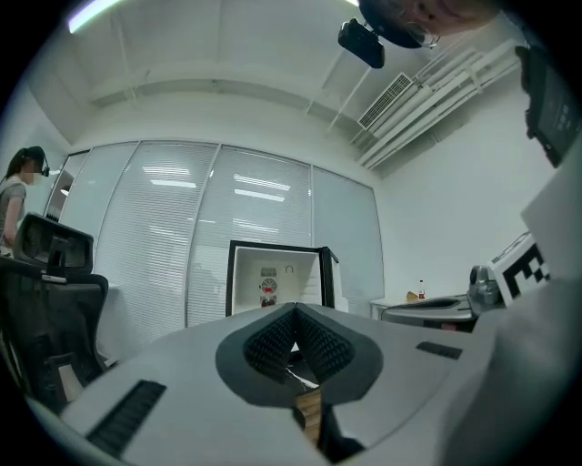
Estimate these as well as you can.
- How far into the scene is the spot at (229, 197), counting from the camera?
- 3.9 feet
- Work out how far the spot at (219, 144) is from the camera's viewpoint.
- 4.2 feet
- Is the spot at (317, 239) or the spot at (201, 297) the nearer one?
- The spot at (201, 297)
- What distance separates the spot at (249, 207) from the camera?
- 4.1 feet
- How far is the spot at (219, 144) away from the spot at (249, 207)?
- 2.9 feet
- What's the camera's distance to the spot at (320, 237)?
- 4.6 feet
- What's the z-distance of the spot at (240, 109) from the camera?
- 5.0 feet
